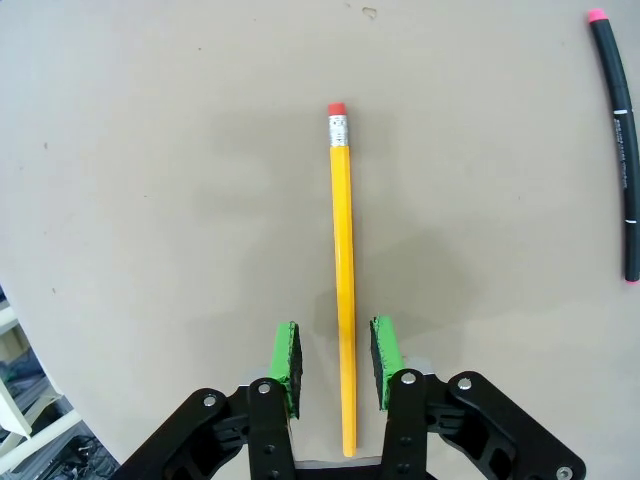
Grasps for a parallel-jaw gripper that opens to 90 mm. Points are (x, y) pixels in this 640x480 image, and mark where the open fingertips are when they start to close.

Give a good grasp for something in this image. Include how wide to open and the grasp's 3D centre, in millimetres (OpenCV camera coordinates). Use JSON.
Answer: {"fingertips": [[315, 317], [378, 317]], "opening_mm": 29, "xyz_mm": [13, 34, 166]}

